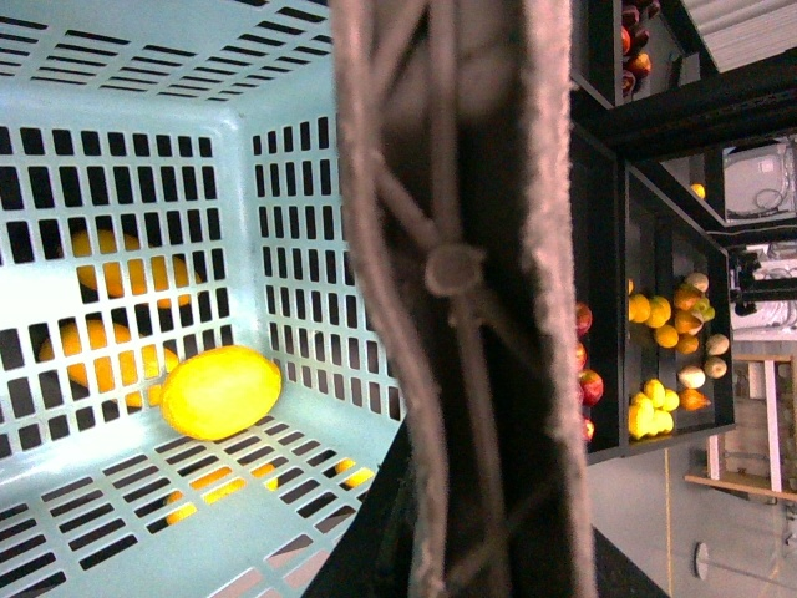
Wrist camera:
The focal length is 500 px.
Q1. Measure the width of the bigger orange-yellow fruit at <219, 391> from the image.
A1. ~7.8 centimetres

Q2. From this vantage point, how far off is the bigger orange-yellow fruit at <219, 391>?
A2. ~32.1 centimetres

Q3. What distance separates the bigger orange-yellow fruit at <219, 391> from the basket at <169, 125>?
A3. ~16.9 centimetres

